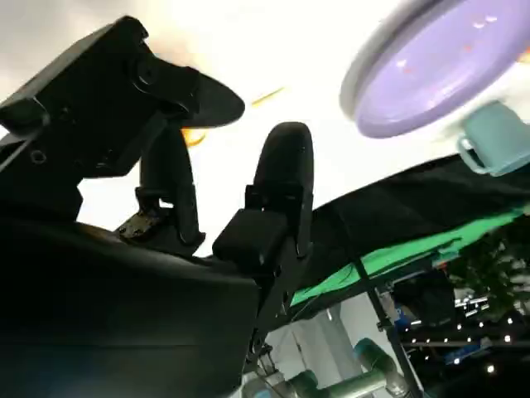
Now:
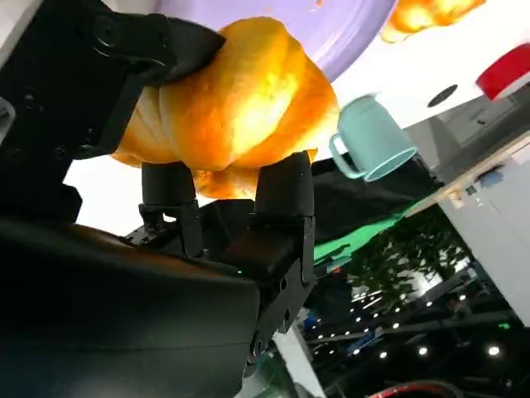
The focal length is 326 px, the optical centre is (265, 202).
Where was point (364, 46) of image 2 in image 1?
[502, 67]
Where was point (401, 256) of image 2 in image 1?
[516, 260]
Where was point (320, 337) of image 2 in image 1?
[414, 341]
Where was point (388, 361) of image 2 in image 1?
[496, 375]
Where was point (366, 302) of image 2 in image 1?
[469, 309]
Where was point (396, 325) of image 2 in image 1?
[507, 338]
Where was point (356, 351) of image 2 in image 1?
[457, 361]
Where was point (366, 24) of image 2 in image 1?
[505, 50]
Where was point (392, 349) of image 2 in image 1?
[500, 363]
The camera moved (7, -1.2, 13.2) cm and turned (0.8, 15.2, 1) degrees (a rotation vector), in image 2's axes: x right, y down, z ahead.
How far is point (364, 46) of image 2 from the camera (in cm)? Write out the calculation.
Match in image 1: (502, 67)
Lens distortion: small
With the camera's turn undone = (502, 67) rotated by (-0.8, -15.2, -1) degrees = (386, 87)
Disparity in y = 87 - 46 = 41 px
Pixels from centre = 87 - 202 = -115 px
Depth = (focal length · move down - pixels from centre · move ahead) / disparity = (326 · (-1.2) - (-115) · 13.2) / 41 = (-391.2 - (-1518)) / 41 = 1126.8 / 41 = 27.5 cm
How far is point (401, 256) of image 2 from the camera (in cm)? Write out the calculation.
Match in image 1: (516, 260)
Lens distortion: small
With the camera's turn undone = (516, 260) rotated by (-0.8, -15.2, -1) degrees = (401, 253)
Disparity in y = 253 - 256 = -3 px, too small to triangulate
Depth ≈ 383.3 cm
